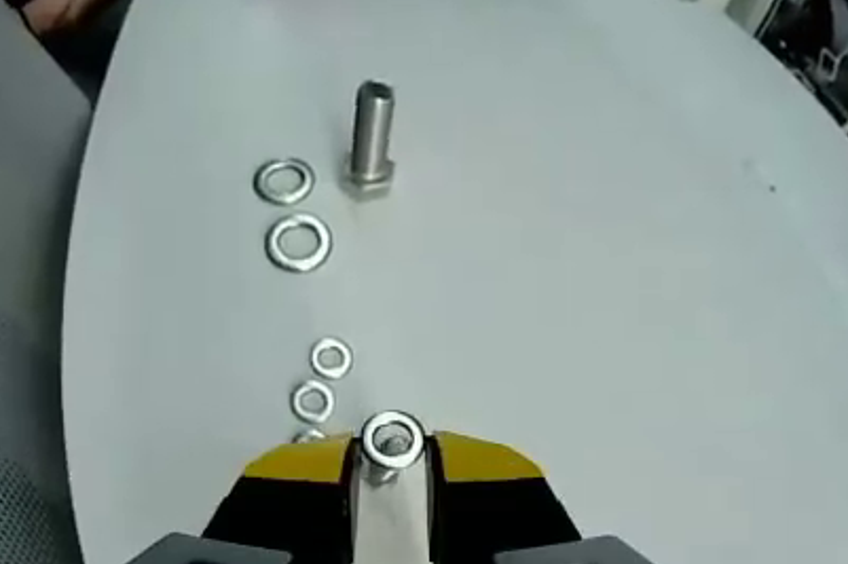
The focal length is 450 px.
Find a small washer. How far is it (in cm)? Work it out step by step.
Position in the image: (297, 262)
Opposite edges: (267, 242), (330, 242)
Size in pixels = 330 - 267 = 63 px
Actual size ≈ 3.4 cm
Distance = focal length × actual size / size in pixels = 450 × 3.4 / 63 = 24.3 cm
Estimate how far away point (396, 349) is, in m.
0.206
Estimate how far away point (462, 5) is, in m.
0.443
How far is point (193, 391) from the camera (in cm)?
18.4
